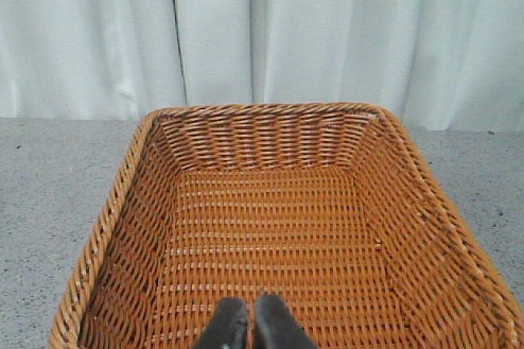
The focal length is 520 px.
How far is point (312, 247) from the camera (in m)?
0.412
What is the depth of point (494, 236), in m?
0.451
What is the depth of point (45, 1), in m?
0.591
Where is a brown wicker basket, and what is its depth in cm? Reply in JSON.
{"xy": [309, 204], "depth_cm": 46.5}
